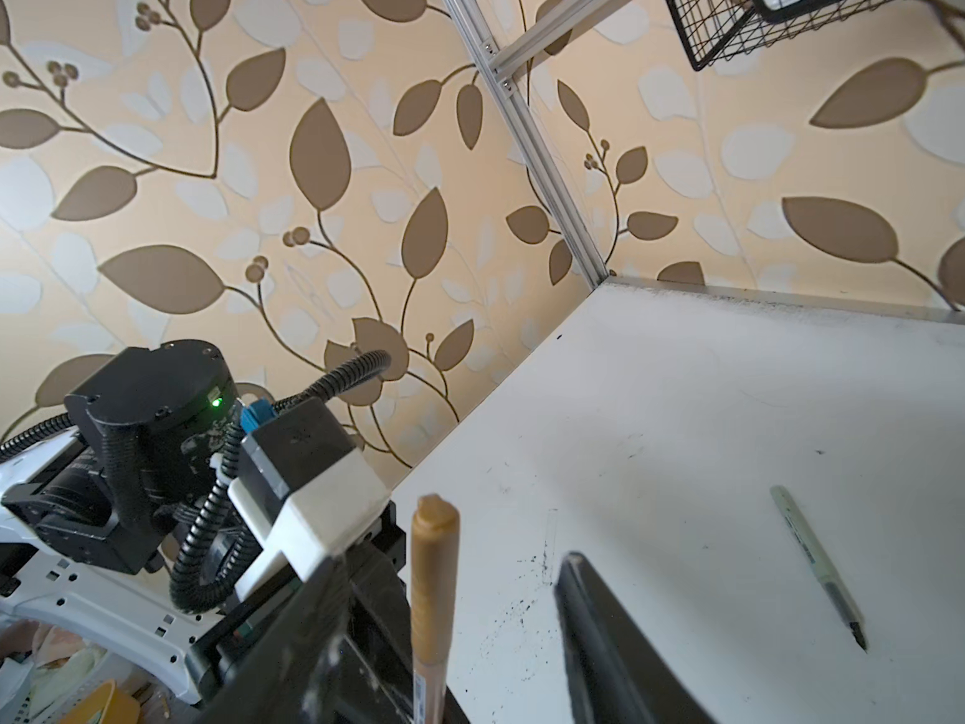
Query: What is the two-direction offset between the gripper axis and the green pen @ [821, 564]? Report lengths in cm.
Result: You'd move 29.0 cm right and 20.2 cm down.
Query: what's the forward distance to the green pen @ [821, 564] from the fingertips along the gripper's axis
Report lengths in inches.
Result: Estimated 6.3 in.
